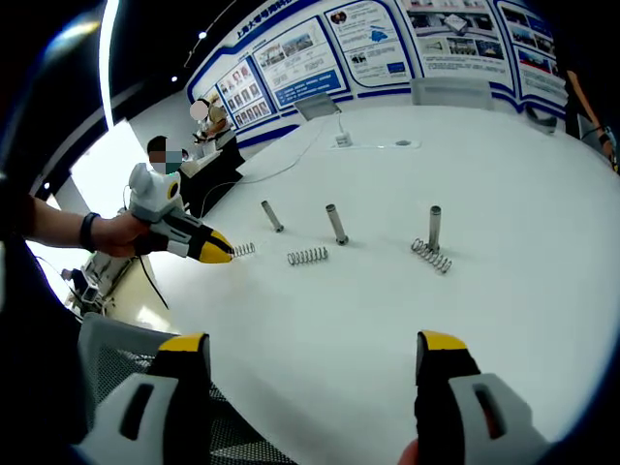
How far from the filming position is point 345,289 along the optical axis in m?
0.217

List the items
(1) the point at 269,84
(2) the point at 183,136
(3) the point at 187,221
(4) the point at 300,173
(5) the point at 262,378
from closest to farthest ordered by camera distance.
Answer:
(5) the point at 262,378
(3) the point at 187,221
(4) the point at 300,173
(1) the point at 269,84
(2) the point at 183,136

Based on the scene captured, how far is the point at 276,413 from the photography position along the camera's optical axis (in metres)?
0.136

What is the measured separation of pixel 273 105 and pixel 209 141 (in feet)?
3.708

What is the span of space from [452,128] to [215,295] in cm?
72.9

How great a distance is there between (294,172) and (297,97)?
2431 mm

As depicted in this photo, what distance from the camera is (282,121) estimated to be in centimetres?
267.3

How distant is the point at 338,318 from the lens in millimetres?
194

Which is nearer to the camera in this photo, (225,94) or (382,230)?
(382,230)

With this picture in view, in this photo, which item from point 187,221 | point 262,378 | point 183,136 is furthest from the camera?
point 183,136

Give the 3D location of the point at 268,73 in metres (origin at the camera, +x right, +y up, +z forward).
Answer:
(-0.624, 2.304, 2.067)

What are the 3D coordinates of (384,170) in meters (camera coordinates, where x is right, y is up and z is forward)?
(0.140, 0.139, 0.373)

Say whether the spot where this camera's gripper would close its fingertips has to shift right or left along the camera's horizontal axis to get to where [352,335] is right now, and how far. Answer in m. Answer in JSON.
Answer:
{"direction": "right", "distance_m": 0.032}

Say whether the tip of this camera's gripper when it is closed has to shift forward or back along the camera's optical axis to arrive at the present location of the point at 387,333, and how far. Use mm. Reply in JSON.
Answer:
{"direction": "forward", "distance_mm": 38}

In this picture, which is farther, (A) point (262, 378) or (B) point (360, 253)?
(B) point (360, 253)

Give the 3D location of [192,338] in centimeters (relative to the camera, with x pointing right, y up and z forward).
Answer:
(-7.1, -5.7, 9.3)

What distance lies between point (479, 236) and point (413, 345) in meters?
0.157

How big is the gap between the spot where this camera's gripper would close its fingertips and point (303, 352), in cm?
7.3

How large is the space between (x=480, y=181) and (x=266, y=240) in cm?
38.8

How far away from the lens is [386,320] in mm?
174

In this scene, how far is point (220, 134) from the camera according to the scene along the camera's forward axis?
2.069 metres

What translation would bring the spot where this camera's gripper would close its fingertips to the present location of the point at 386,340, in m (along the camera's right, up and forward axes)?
(0.061, -0.029, 0.034)

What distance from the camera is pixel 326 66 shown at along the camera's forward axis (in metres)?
1.691

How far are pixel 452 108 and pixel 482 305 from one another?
94.8cm

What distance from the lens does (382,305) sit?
187 millimetres

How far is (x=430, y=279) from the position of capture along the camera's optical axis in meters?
0.184
